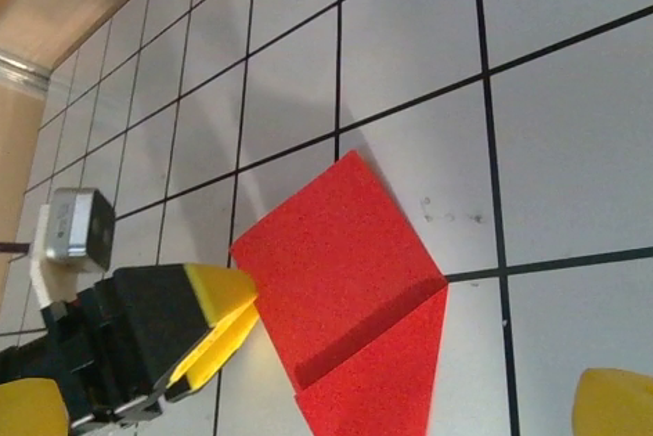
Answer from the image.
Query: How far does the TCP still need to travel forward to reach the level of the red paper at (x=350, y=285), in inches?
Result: Around 7 in to go.
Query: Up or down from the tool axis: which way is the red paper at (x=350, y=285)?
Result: Shift down.
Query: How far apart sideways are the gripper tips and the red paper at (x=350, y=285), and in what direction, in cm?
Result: Something like 2 cm to the right.
